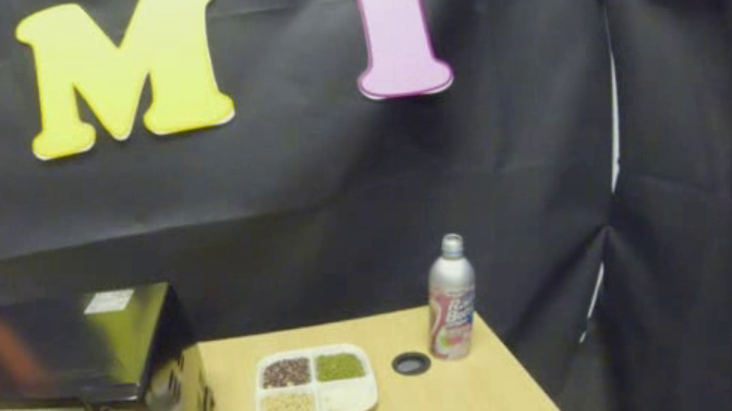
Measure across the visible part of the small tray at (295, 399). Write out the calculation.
True size ≈ 15.7 cm
Opposite edges: (254, 400), (376, 384)
Size in the image = √((376 − 254)² + (400 − 384)²) = 123 px
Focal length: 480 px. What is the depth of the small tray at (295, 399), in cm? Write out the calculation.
Depth = focal length × true size / size in the image = 480 × 15.7 / 123 = 61.3 cm
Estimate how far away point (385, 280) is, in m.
0.812
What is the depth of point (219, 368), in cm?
68.6
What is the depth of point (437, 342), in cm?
61.9
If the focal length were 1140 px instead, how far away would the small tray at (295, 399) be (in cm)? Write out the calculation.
Depth = focal length × true size / size in the image = 1140 × 15.7 / 123 = 145.5 cm
